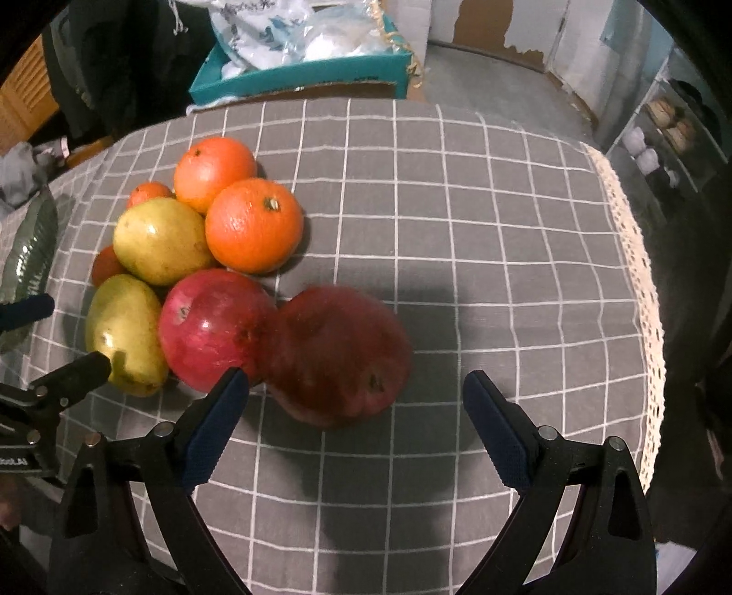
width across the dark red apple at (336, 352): 62 millimetres
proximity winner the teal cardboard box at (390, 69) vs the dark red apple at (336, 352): The dark red apple
